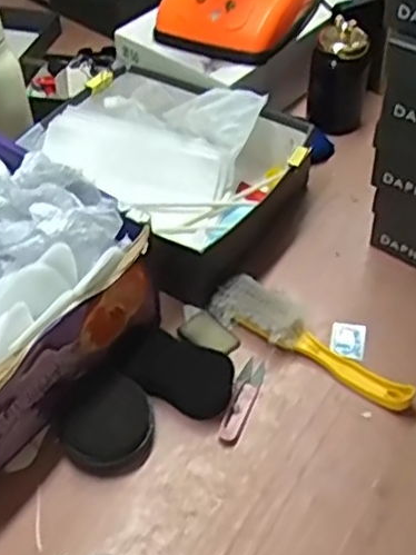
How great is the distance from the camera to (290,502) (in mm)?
690

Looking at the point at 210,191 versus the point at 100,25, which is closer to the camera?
the point at 210,191

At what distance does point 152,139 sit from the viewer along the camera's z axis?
0.912 metres

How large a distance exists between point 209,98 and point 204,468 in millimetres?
441

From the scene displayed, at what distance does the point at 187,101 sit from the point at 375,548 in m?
0.536

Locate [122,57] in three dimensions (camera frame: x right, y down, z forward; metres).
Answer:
(-0.122, -0.315, 1.020)

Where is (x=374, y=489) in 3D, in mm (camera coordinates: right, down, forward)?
(152, 194, 696)

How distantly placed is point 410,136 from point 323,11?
0.360 metres

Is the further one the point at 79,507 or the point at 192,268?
the point at 192,268

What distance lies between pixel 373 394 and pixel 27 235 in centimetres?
37.4

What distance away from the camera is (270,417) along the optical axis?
0.739 meters

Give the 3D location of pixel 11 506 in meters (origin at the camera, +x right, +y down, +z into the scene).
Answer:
(-0.183, 0.212, 0.689)

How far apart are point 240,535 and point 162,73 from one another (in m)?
0.592

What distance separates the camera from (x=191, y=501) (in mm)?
693

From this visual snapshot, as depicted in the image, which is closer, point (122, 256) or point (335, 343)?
point (122, 256)

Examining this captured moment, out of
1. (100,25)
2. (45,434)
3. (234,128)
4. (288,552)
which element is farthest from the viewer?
(100,25)

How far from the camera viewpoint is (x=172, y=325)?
81.2cm

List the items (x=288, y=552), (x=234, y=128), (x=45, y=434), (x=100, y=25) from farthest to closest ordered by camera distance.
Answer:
(x=100, y=25), (x=234, y=128), (x=45, y=434), (x=288, y=552)

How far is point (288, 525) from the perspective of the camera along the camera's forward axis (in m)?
0.674

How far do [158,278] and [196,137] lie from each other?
208 millimetres

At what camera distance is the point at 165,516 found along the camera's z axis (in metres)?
0.684

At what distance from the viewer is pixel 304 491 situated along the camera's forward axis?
2.288 feet

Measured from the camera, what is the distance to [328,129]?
3.332ft
